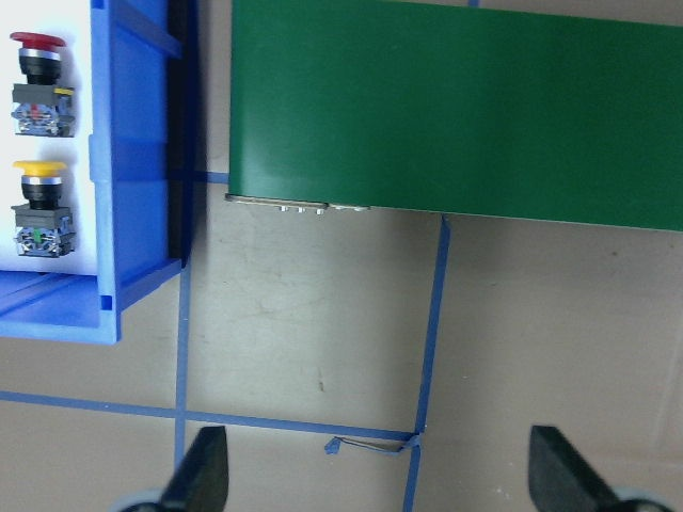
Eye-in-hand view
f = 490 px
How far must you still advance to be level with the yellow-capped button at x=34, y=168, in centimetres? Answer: 24.7
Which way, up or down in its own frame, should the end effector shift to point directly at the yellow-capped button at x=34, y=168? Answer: up
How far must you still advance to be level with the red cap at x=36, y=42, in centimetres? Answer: 23.8
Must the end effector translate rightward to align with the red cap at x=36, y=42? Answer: no
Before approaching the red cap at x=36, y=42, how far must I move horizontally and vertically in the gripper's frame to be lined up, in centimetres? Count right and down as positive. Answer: [-25.0, -19.7]
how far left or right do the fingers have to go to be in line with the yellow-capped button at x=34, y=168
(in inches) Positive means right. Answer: -10.3
